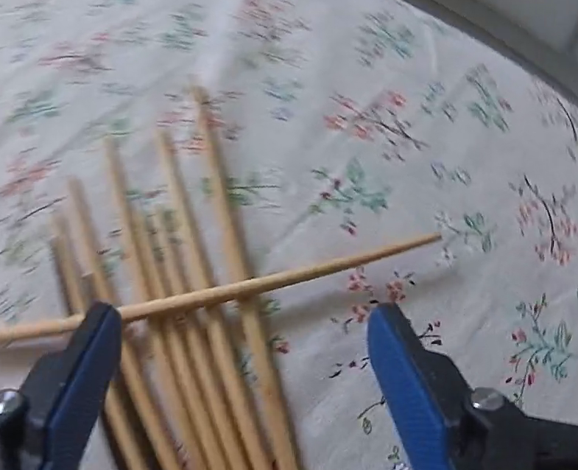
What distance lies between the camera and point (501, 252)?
197mm

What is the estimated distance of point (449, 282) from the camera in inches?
7.55

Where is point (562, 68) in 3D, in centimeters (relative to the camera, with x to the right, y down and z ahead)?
(48.6, -27.3, 64.7)

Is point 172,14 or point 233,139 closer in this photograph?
point 233,139

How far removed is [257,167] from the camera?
0.215m

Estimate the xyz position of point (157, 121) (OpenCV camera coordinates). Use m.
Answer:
(-0.069, -0.059, 0.226)

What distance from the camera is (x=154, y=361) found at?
0.176m

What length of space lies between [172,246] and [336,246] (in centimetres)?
7.3

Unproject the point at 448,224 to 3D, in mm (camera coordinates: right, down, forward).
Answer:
(75, -4, 202)

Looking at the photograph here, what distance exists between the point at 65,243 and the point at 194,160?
0.247ft

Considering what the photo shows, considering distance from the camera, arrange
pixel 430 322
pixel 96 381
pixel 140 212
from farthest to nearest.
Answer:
pixel 140 212 → pixel 430 322 → pixel 96 381

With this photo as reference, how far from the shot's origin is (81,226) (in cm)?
20.3

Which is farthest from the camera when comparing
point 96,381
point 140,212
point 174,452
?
point 140,212

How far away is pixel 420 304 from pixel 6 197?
0.700 feet

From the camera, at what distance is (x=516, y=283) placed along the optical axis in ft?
0.625

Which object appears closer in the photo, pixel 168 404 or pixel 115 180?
pixel 168 404

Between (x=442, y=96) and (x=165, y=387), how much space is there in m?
0.201

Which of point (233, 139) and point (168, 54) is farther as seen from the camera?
point (168, 54)

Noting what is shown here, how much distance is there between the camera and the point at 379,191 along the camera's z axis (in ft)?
0.687

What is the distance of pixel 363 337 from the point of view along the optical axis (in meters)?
0.183

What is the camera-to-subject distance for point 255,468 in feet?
0.526

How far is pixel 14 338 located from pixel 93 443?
0.060 meters

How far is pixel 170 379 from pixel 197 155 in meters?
0.108
